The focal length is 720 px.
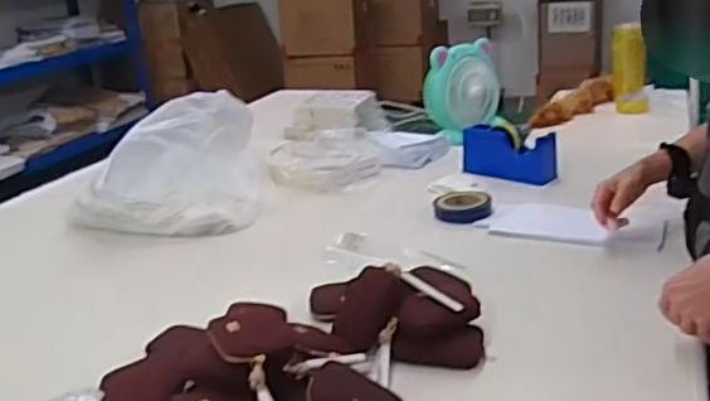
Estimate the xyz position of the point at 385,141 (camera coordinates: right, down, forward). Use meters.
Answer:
(0.074, -0.141, 1.739)

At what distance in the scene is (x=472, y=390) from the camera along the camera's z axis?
35.28 inches

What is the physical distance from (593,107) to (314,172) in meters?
0.99

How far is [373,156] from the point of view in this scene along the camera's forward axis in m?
1.72

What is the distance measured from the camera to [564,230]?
50.18 inches

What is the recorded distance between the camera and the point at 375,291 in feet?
3.22

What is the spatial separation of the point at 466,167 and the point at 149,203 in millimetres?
699

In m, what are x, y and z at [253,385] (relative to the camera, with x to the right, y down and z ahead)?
(-0.108, 0.196, 0.768)

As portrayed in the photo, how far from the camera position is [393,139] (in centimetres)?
177.4

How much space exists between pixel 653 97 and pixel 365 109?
87.3cm

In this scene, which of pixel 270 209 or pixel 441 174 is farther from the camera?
pixel 441 174

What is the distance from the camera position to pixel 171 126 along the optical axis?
142.7 cm

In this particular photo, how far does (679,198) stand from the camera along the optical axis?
4.089ft

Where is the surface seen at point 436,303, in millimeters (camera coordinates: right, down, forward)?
(106, 134, 946)

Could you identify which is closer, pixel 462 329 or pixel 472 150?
pixel 462 329

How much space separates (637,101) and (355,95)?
85.4cm

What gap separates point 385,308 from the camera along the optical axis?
972 millimetres

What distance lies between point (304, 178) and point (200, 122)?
313 millimetres

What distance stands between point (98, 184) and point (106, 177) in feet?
0.07

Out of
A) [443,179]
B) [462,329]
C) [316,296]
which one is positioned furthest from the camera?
[443,179]

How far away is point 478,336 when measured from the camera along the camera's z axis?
3.077 feet

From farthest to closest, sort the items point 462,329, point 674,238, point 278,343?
point 674,238
point 462,329
point 278,343

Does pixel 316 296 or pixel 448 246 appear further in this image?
pixel 448 246
